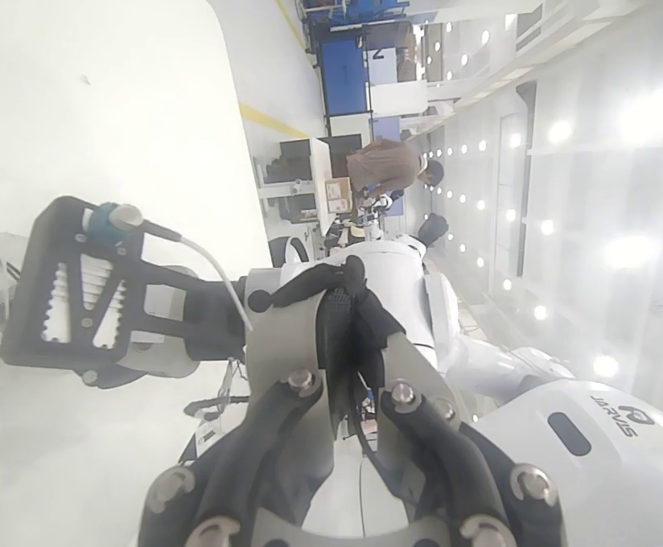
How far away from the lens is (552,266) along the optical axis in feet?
16.190

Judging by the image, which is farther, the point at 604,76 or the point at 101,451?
the point at 604,76

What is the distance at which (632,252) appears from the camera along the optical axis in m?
3.762

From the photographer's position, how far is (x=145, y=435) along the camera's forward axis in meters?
0.393

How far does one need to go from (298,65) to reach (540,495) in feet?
17.977

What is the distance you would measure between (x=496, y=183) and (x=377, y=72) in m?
2.697

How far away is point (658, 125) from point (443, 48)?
3.642m

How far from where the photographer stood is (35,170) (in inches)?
12.59

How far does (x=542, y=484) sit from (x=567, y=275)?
5613mm

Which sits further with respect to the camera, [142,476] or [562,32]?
[562,32]

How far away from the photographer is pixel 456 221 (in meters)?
6.631

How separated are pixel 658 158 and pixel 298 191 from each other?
374.6 centimetres

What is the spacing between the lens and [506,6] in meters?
4.501

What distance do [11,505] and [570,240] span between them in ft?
18.329

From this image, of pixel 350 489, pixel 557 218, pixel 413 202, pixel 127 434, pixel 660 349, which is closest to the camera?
pixel 127 434

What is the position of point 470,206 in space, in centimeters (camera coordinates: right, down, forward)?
(259.9, -121.2, 653.2)

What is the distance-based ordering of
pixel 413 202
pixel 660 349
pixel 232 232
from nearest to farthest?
pixel 232 232 → pixel 660 349 → pixel 413 202

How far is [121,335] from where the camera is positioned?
0.565ft

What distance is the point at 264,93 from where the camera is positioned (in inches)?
131.48

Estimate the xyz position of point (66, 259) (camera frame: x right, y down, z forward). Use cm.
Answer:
(-10.6, -0.5, 15.7)

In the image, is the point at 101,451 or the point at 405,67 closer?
the point at 101,451

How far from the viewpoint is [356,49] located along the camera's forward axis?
18.676 feet

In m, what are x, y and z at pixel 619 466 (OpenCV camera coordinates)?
(0.301, 0.200, 0.332)
